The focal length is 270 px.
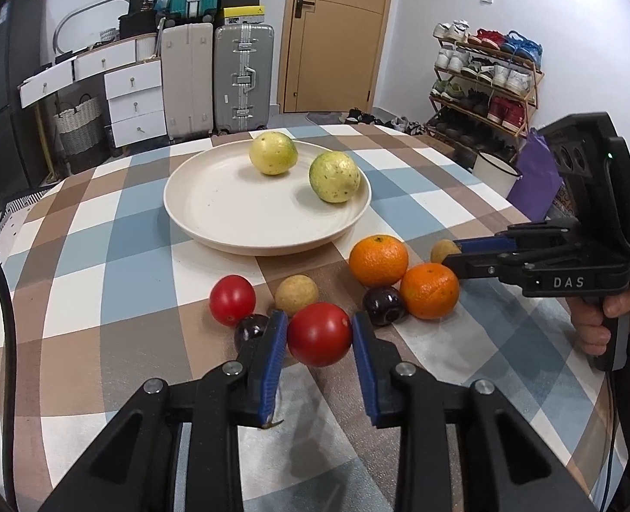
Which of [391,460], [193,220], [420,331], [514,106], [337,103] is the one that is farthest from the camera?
[337,103]

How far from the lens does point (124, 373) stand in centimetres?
13.5

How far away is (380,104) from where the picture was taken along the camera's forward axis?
2440 mm

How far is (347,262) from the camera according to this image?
23.6cm

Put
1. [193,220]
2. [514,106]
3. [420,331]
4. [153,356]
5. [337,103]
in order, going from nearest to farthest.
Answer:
1. [153,356]
2. [420,331]
3. [193,220]
4. [514,106]
5. [337,103]

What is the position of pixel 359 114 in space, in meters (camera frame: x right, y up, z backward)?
(0.399, 1.265, -2.128)

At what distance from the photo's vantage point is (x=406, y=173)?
0.39 m

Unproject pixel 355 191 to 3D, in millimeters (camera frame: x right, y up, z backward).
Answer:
(43, 69, -276)

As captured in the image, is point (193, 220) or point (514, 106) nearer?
point (193, 220)

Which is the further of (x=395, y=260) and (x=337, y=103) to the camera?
(x=337, y=103)

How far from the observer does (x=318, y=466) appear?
0.12 m

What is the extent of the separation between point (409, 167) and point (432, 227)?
16.5 centimetres

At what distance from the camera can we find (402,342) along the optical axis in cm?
17.9

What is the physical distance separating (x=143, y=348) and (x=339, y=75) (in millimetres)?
2676

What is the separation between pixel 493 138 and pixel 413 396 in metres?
1.91

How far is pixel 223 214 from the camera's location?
26.1 centimetres

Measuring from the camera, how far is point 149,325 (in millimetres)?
166

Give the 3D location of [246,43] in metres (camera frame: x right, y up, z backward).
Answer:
(-0.431, 1.304, -1.207)

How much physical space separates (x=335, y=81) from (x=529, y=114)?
1.78 meters

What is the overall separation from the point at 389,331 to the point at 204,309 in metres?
0.14

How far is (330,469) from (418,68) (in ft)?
8.62

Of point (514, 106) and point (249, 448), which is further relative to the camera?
point (514, 106)

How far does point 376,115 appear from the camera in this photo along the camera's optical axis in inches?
96.65
